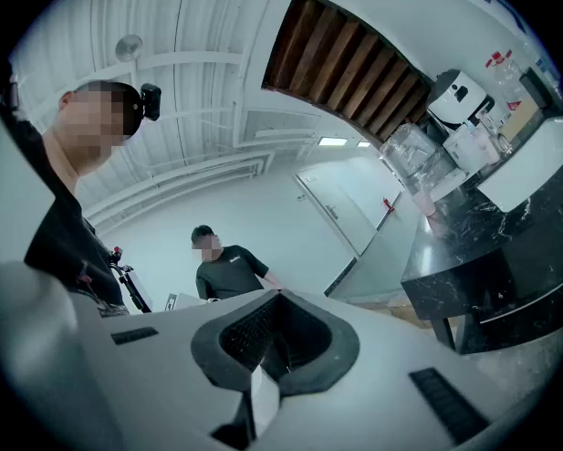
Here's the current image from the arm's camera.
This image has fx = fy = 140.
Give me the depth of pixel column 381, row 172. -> The z-distance from the camera to pixel column 381, row 172 is 171 in.
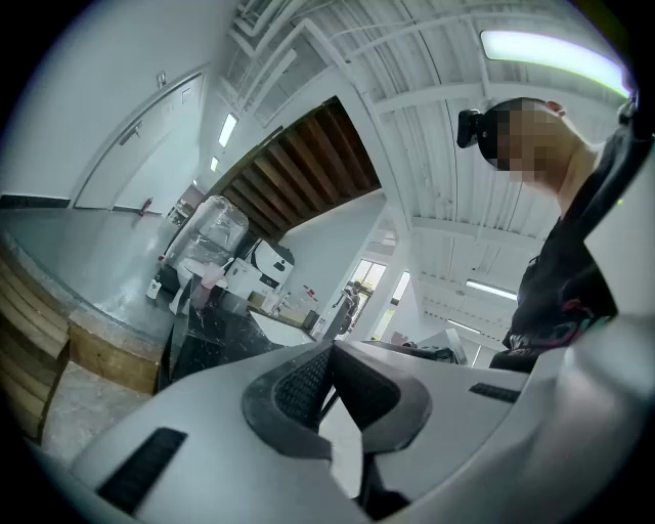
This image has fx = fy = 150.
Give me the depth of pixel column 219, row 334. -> The z-distance from the camera to pixel column 219, row 334 is 13 in.
